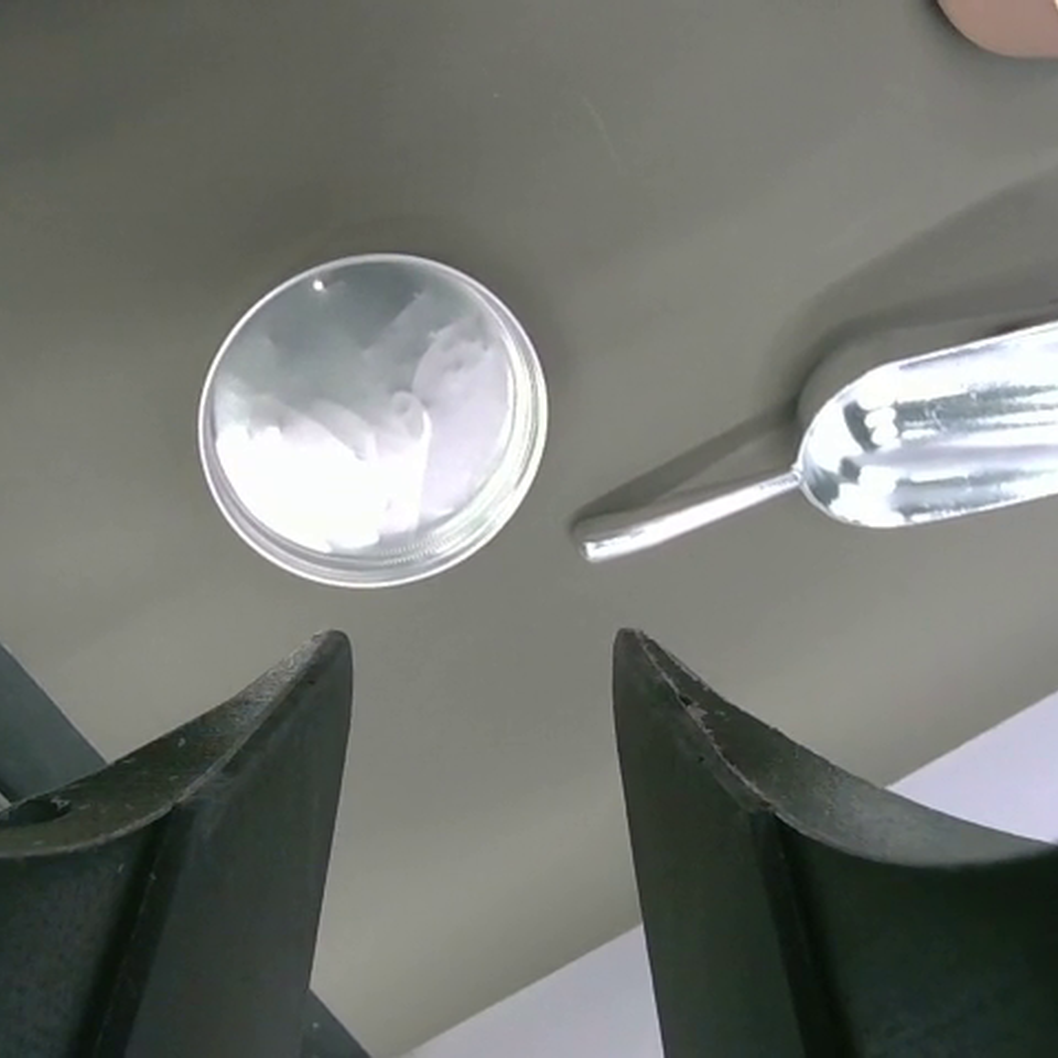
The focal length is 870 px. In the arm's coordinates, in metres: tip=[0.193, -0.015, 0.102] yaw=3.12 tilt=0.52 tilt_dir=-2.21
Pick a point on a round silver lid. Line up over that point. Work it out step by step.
Round silver lid: at (373, 408)
Spot straight below the gripper: (371, 461)
Error right in the picture: about 0.001 m
Error up in the picture: about 0.014 m
Picture right, in the arm's axes = (cos(yaw), sin(yaw)) = (cos(3.12), sin(3.12)) = (-1.000, 0.022)
Picture up, in the arm's axes = (-sin(yaw), cos(yaw)) = (-0.022, -1.000)
Move = error right * picture right + error up * picture up = 0.001 * (-1.000, 0.022) + 0.014 * (-0.022, -1.000) = (-0.001, -0.014) m
Target = tip + move = (0.193, -0.015) + (-0.001, -0.014) = (0.192, -0.029) m
Length of the move = sqrt((-0.001)^2 + (-0.014)^2) = 0.014 m
Already lined up (within 0.02 m)? 0.014 < 0.02, so yes
